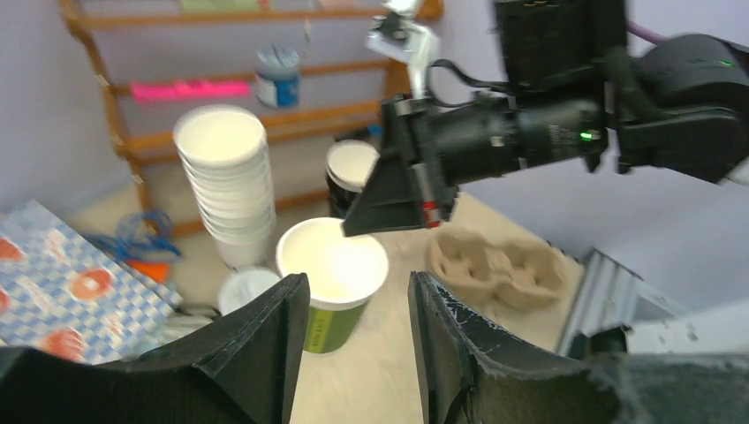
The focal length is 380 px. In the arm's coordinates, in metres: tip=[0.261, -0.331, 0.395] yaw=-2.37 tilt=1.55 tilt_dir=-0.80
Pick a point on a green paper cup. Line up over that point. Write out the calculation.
Green paper cup: pixel (342, 262)
Going straight down, the gripper lands: below the image
Gap right in the image ≈ 0.004 m
Gap up in the image ≈ 0.112 m
Image right, in the arm's axes = (cos(yaw), sin(yaw)) = (cos(-2.37), sin(-2.37)) = (-0.717, -0.697)
Image up, in the arm's axes = (-sin(yaw), cos(yaw)) = (0.697, -0.717)
Move = gap right · image right + gap up · image up = 0.004 · (-0.717, -0.697) + 0.112 · (0.697, -0.717) = (0.075, -0.083) m
New position = tip + move = (0.261, -0.331) + (0.075, -0.083) = (0.336, -0.414) m
Length of the move = √(0.075² + (-0.083)²) = 0.112 m
Lined up to begin with (within 0.02 m)? 0.112 ≥ 0.02, so no
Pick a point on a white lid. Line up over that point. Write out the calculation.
White lid: pixel (219, 132)
Going straight down, the gripper lands: below the image
Gap right in the image ≈ -0.136 m
Gap up in the image ≈ 0.247 m
Image right, in the arm's axes = (cos(yaw), sin(yaw)) = (cos(-2.37), sin(-2.37)) = (-0.717, -0.697)
Image up, in the arm's axes = (-sin(yaw), cos(yaw)) = (0.697, -0.717)
Move = gap right · image right + gap up · image up = -0.136 · (-0.717, -0.697) + 0.247 · (0.697, -0.717) = (0.270, -0.082) m
New position = tip + move = (0.261, -0.331) + (0.270, -0.082) = (0.531, -0.413) m
Length of the move = √(0.270² + (-0.082)²) = 0.282 m
Lined up to begin with (within 0.02 m)? 0.282 ≥ 0.02, so no
